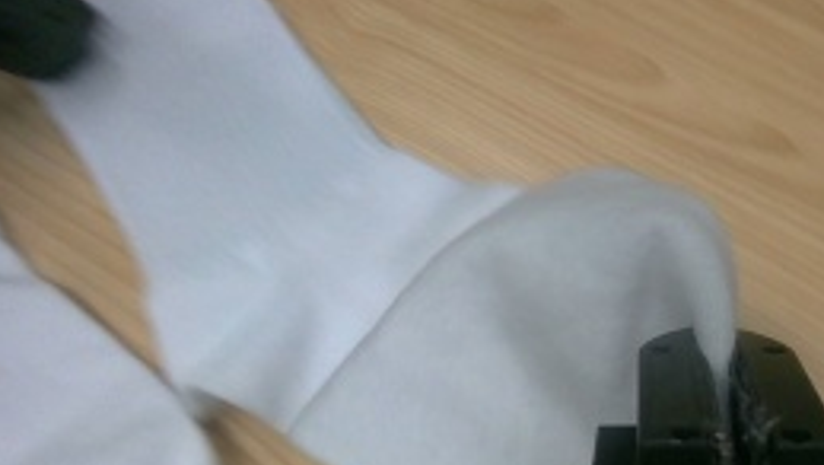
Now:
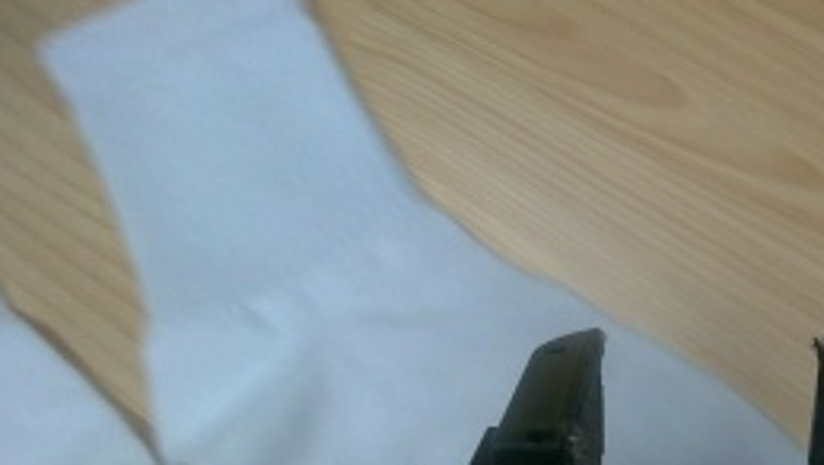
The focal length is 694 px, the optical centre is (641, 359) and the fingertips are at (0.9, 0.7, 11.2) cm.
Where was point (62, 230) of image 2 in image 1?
[77, 202]
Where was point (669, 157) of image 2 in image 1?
[651, 129]
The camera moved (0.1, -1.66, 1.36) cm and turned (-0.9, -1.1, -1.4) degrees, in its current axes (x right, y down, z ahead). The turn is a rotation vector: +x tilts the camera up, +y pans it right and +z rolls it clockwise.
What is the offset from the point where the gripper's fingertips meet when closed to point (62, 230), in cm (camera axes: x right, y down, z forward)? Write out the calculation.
Same point in image 1: (77, 202)
Lens distortion: small
Corrected for the turn = (77, 202) rotated by (0.9, 1.1, 1.4) degrees = (101, 180)
Shift in y = 180 - 230 = -50 px
Pixels from centre = 180 - 359 = -179 px
Depth = (focal length * move down - pixels from centre * move ahead) / shift = (694 * (-1.66) - (-179) * 1.36) / (-50) = (-1152.04 - (-243.44)) / (-50) = -908.6 / (-50) = 18.2 cm
Right of the camera ≈ -15.4 cm
Down from the camera ≈ -3.4 cm
From the fingertips = (right, down, depth) - fingertips = (-15.4, -3.4, 18.2) - (0.9, 0.7, 11.2) = (-16.3, -4.1, 7.0) cm
Between the fingers? no
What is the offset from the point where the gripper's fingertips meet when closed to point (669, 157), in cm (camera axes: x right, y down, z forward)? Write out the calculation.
Same point in image 1: (651, 129)
Lens distortion: small
Corrected for the turn = (651, 129) rotated by (0.9, 1.1, 1.4) degrees = (670, 117)
Shift in y = 117 - 157 = -40 px
Pixels from centre = 117 - 359 = -242 px
Depth = (focal length * move down - pixels from centre * move ahead) / shift = (694 * (-1.66) - (-242) * 1.36) / (-40) = (-1152.04 - (-329.12)) / (-40) = -822.92 / (-40) = 20.6 cm
Right of the camera = (x - centre x) * depth / focal length = (669 - 641) * 20.6 / 694 = 0.8 cm
Down from the camera = (y - centre y) * depth / focal length = (157 - 359) * 20.6 / 694 = -6.0 cm
From the fingertips = (right, down, depth) - fingertips = (0.8, -6.0, 20.6) - (0.9, 0.7, 11.2) = (-0.1, -6.7, 9.4) cm
Between the fingers? no
